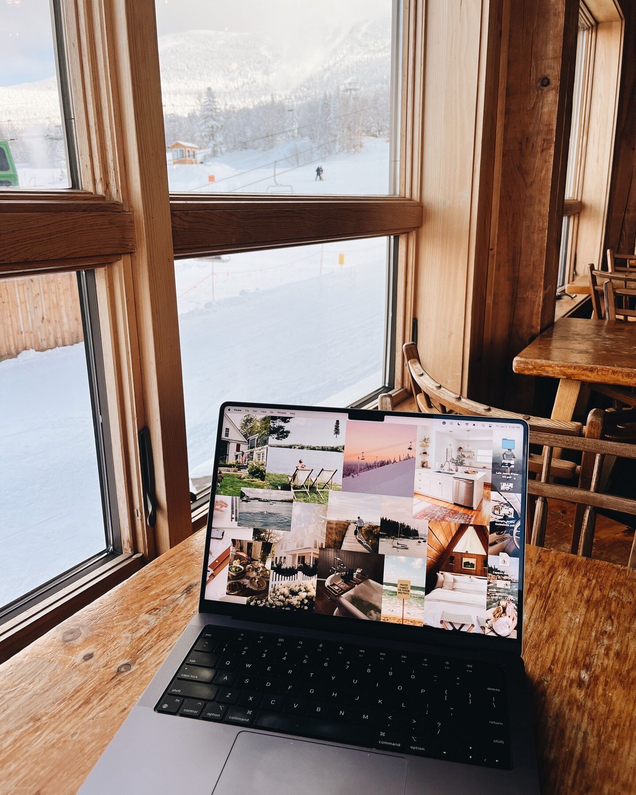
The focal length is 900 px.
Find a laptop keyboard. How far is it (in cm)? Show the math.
Pixel: (346, 695)
Edges: (179, 671), (505, 719)
Size in the image = √((505 − 179)² + (719 − 671)²) = 330 px
Real size ≈ 26.7 cm
Depth = focal length × real size / size in the image = 900 × 26.7 / 330 = 72.8 cm
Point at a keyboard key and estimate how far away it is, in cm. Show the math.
Pixel: (313, 727)
Edges: (256, 718), (370, 739)
Size in the image = √((370 − 256)² + (739 − 718)²) = 116 px
Real size ≈ 9.1 cm
Depth = focal length × real size / size in the image = 900 × 9.1 / 116 = 70.6 cm
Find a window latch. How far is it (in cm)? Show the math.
Pixel: (148, 475)
Edges: (144, 425), (152, 526)
Size in the image = √((152 − 144)² + (526 − 425)²) = 101 px
Real size ≈ 12.8 cm
Depth = focal length × real size / size in the image = 900 × 12.8 / 101 = 114.1 cm
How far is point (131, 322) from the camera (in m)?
1.07
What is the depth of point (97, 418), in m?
1.12
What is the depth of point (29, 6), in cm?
94.8
